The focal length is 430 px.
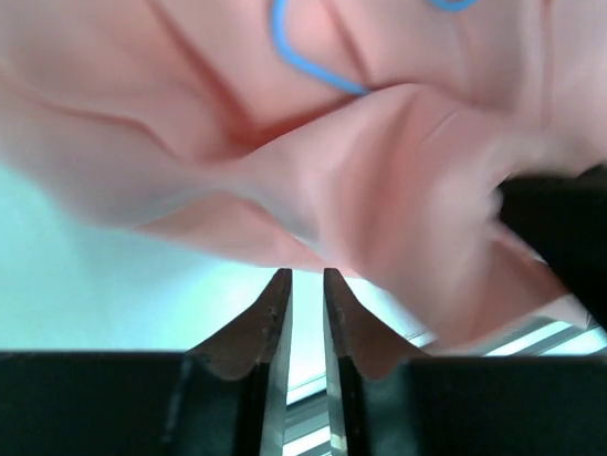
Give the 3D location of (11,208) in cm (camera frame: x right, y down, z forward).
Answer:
(-9.8, -0.7, 14.5)

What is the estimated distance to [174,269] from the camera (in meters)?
0.18

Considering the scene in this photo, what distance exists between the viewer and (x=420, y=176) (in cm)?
16.1

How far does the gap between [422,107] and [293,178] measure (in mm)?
58

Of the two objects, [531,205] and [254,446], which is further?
[531,205]

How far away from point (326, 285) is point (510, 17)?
13.2 centimetres

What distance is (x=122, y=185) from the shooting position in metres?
0.15

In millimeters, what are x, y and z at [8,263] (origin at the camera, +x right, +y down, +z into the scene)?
(-103, 13, 151)

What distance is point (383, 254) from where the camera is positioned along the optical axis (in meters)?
0.17

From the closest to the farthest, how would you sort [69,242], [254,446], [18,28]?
[254,446]
[18,28]
[69,242]

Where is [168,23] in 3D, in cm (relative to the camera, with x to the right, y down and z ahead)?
(-4.2, -6.3, 13.3)

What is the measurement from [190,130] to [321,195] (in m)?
0.05

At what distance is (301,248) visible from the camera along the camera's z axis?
18.2 centimetres

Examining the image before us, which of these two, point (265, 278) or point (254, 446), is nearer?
point (254, 446)

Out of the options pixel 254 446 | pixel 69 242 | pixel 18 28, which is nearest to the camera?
pixel 254 446

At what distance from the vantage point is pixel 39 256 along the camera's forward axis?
0.508 feet

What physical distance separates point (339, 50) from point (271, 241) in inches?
3.07

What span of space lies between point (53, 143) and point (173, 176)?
3.8 cm

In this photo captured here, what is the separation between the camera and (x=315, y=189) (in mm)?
161

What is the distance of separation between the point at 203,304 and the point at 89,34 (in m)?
0.11

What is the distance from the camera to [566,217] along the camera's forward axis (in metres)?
0.13

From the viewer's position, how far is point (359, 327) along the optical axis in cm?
9.3
